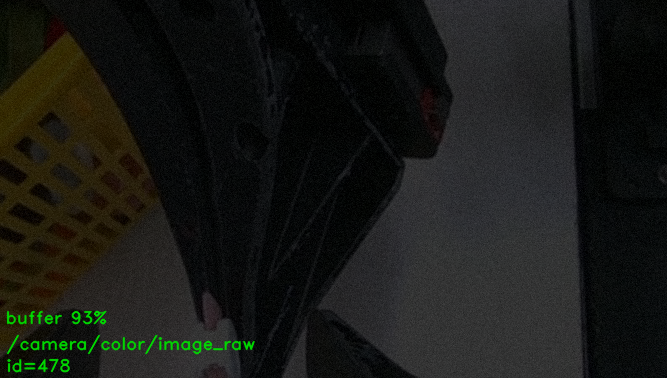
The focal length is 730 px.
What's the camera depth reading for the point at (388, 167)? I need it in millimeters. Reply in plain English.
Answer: Roughly 206 mm.
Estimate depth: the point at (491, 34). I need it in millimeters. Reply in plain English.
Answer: The camera is 532 mm from the point at (491, 34).
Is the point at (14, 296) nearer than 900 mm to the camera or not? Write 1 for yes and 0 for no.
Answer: 1
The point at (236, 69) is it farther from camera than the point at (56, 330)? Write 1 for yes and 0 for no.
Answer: 1
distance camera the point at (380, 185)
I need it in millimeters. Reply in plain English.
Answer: The point at (380, 185) sits about 208 mm away.
